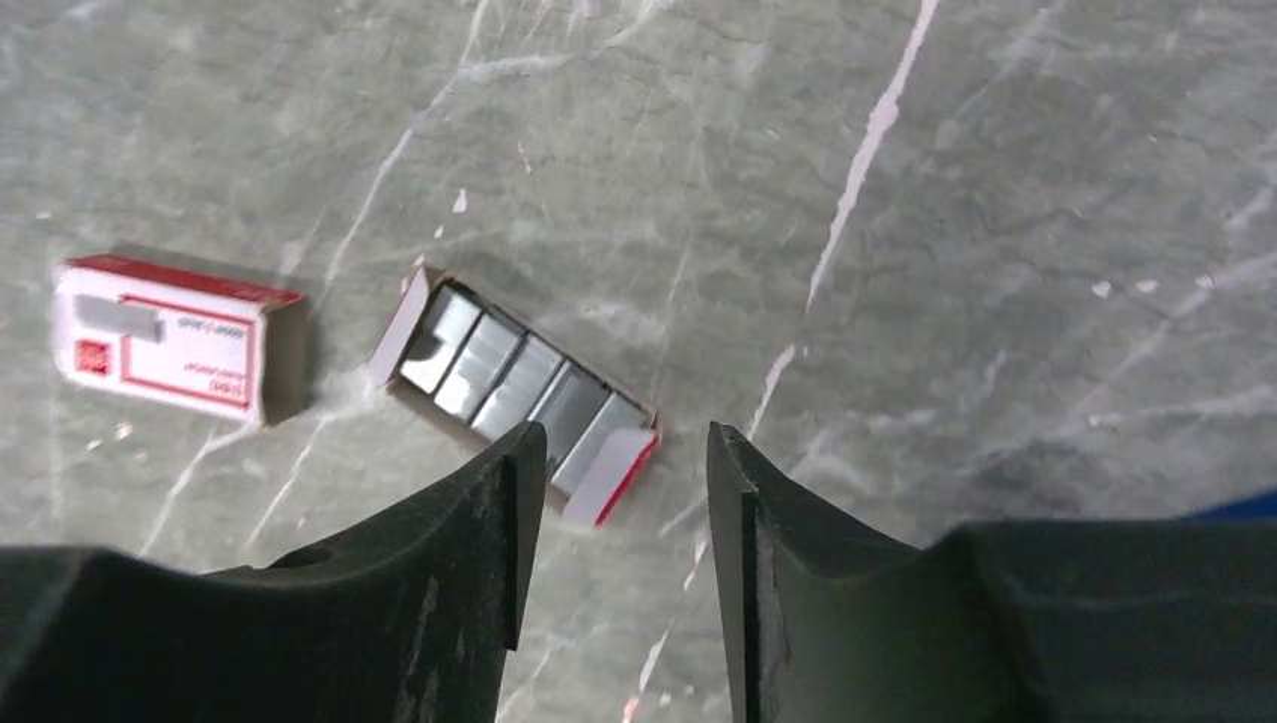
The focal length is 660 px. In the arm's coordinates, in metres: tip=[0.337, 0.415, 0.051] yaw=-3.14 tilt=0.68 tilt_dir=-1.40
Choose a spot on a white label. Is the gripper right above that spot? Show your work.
White label: pixel (173, 339)
Where the gripper would land: (652, 393)
Error right in the picture: about -0.138 m
Error up in the picture: about 0.016 m
Picture right, in the arm's axes = (cos(yaw), sin(yaw)) = (cos(-3.14), sin(-3.14)) = (-1.000, -0.002)
Picture up, in the arm's axes = (-sin(yaw), cos(yaw)) = (0.002, -1.000)
Move = error right * picture right + error up * picture up = -0.138 * (-1.000, -0.002) + 0.016 * (0.002, -1.000) = (0.138, -0.016) m
Goal = tip + move = (0.337, 0.415) + (0.138, -0.016) = (0.475, 0.399) m
Distance to move = sqrt(0.138^2 + (-0.016)^2) = 0.139 m
Lined up (within 0.02 m)? 0.139 >= 0.02, so no
